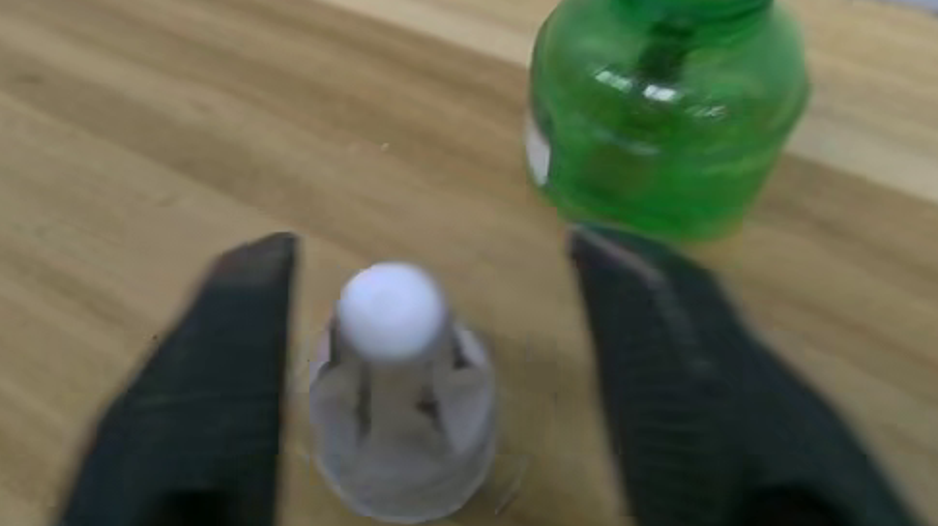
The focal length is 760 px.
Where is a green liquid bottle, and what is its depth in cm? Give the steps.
Position in the image: (670, 87)
Edges: (538, 35), (807, 91)
Apparent size = √((807 - 538)² + (91 - 35)²) = 275 px
Actual size ≈ 4.3 cm
Depth = focal length · actual size / apparent size = 760 · 4.3 / 275 = 11.9 cm
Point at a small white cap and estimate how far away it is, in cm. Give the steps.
Position in the image: (391, 310)
Edges: (337, 312), (445, 312)
Apparent size = 445 - 337 = 108 px
Actual size ≈ 1.3 cm
Depth = focal length · actual size / apparent size = 760 · 1.3 / 108 = 9.1 cm
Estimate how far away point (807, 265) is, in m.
0.12
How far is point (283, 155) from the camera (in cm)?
14.7
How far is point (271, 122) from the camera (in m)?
0.15
